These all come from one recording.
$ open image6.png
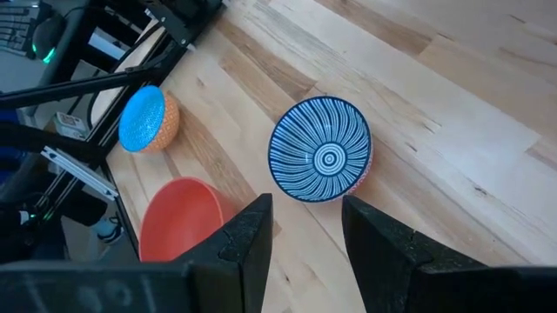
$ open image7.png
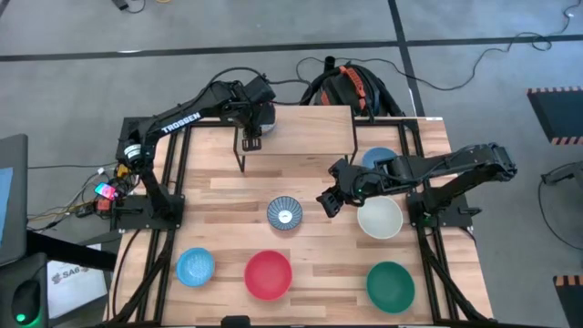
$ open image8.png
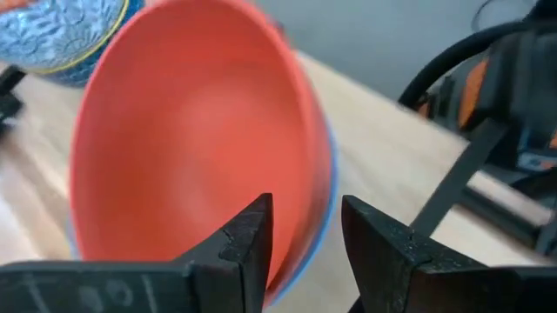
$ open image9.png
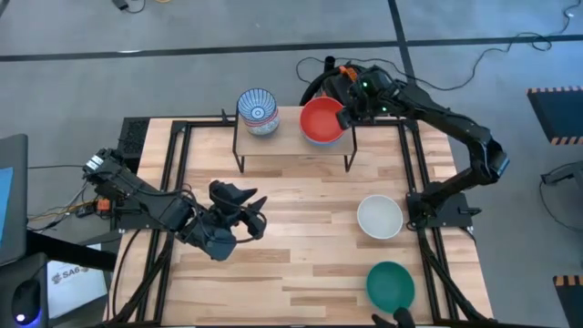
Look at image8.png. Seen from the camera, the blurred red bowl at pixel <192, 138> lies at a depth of 18.1 centimeters.
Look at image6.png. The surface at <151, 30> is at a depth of 61.3 centimeters.
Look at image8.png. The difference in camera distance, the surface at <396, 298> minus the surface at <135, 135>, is -10.7 centimeters.
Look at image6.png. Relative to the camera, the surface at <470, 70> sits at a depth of 30.0 centimeters.
